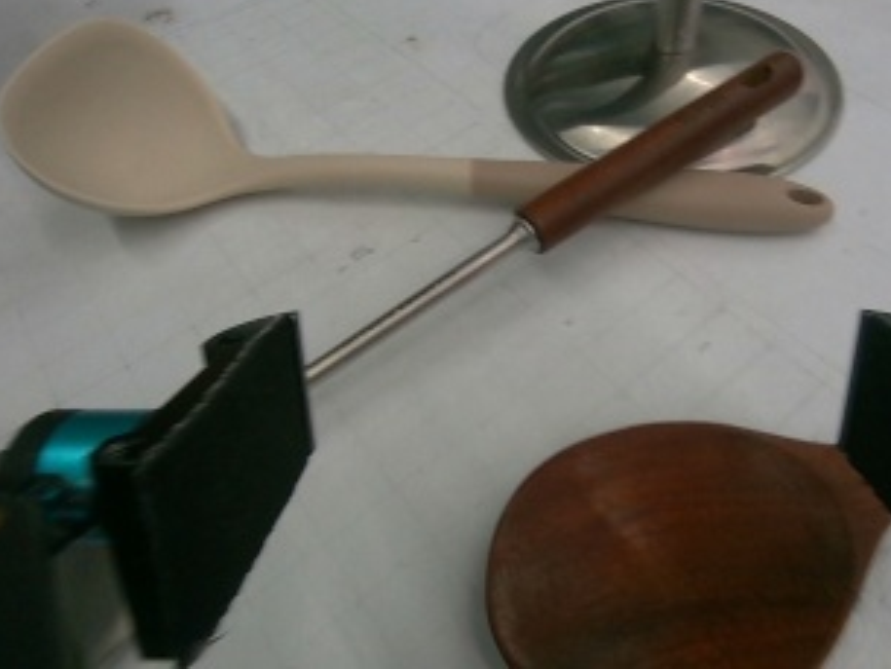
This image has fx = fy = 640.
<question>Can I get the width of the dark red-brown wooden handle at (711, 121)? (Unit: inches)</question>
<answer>About 0.7 inches, judging by the image.</answer>
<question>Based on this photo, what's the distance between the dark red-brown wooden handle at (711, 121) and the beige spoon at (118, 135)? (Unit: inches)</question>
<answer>Roughly 9.1 inches.</answer>
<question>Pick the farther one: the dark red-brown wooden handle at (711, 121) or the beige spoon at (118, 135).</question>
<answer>The beige spoon, I'd say.</answer>
